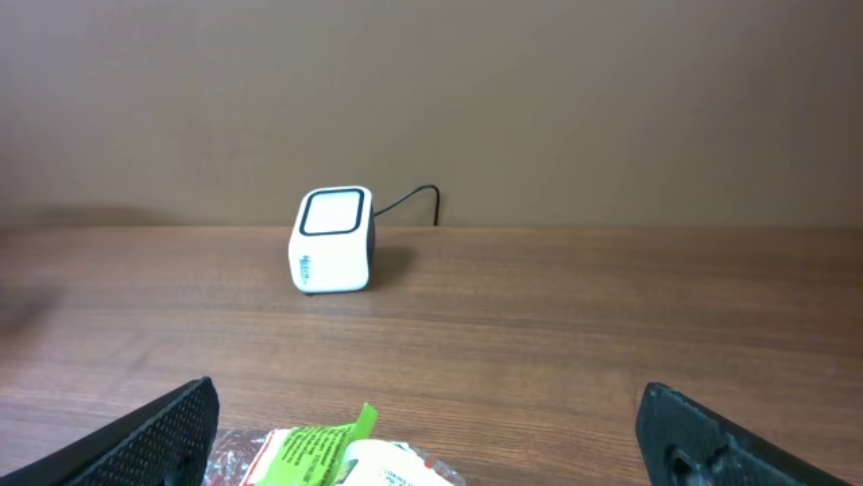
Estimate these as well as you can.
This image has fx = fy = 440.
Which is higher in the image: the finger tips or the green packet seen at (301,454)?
the finger tips
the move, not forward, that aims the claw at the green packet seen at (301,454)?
left: 77 mm / down: 155 mm
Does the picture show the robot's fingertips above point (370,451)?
yes
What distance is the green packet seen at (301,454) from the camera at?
approximately 263 mm
